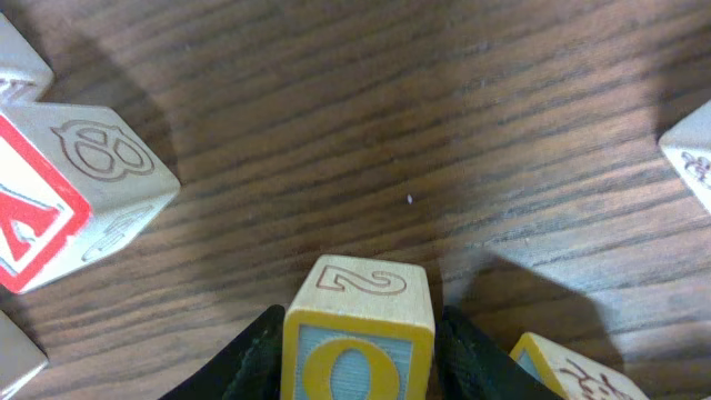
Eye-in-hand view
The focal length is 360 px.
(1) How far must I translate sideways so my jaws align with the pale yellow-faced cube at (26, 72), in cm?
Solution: left 8.2 cm
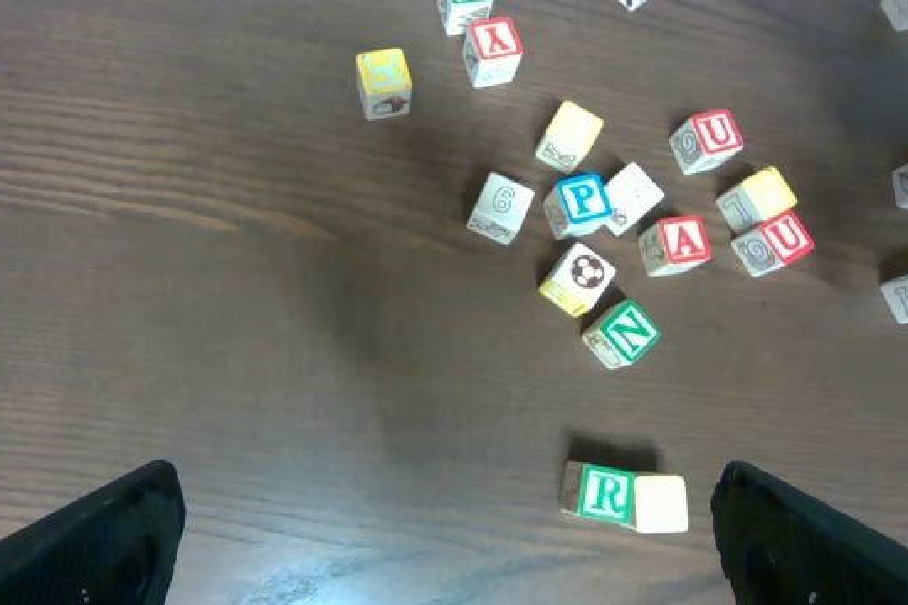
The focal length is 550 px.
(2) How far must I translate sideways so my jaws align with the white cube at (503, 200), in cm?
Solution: right 3.7 cm
